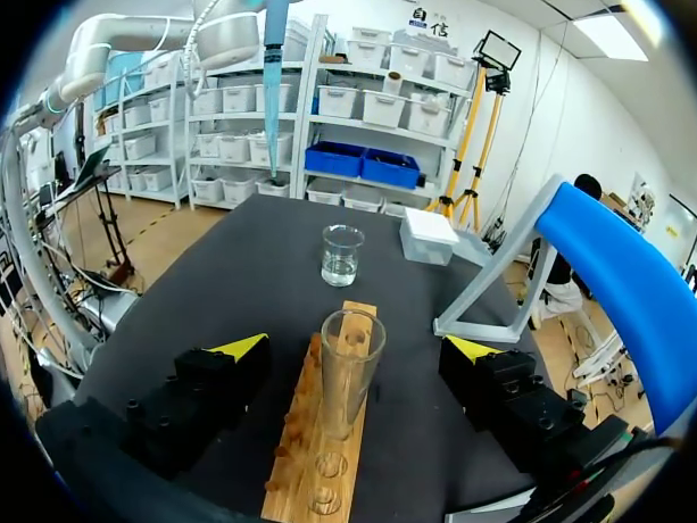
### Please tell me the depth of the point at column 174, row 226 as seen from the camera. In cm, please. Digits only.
181.0

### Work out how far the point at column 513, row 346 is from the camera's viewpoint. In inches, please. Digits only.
12.5

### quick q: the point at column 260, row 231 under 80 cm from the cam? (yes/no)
yes

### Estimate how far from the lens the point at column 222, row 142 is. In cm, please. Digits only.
160.7

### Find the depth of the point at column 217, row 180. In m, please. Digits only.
1.867

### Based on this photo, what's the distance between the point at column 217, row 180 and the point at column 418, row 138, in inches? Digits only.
68.5

